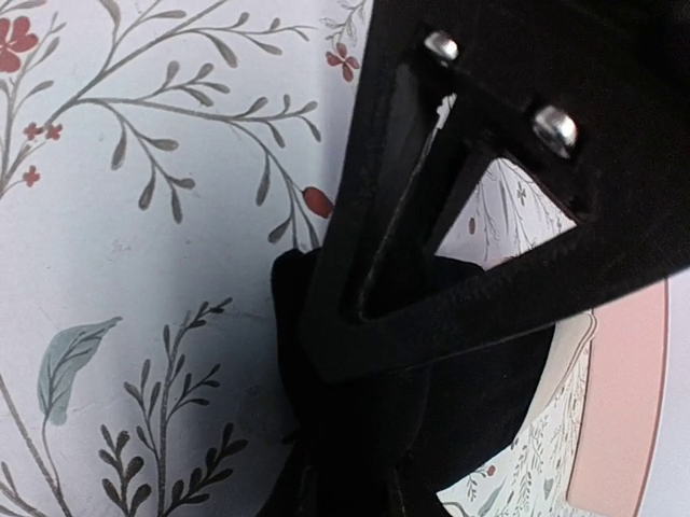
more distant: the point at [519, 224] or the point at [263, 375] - the point at [519, 224]
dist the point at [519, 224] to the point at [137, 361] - 20 cm
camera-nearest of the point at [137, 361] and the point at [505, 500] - the point at [137, 361]
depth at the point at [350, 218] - 7 cm
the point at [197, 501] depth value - 7 cm
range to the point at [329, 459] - 8 cm
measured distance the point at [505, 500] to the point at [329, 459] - 18 cm
